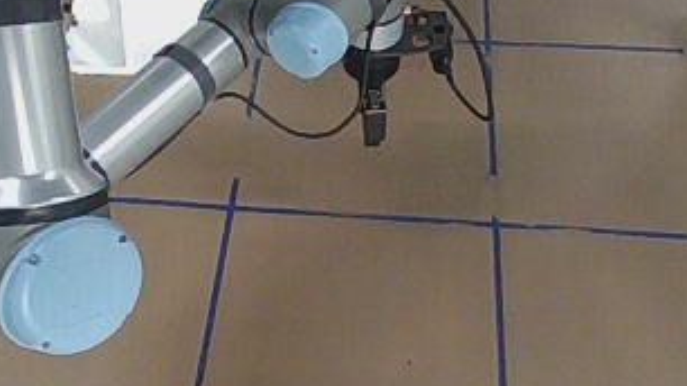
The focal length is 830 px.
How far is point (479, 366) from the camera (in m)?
1.101
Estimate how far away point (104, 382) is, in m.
1.088
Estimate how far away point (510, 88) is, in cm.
140.2
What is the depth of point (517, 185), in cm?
127.9
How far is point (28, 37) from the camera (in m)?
0.621
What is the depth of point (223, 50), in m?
0.914
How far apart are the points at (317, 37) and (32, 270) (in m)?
0.378
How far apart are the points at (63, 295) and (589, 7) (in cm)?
119.3
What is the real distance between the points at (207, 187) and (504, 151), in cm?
47.0
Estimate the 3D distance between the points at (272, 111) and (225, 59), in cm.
42.9
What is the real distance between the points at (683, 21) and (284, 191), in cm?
80.7
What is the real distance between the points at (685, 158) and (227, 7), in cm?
78.0
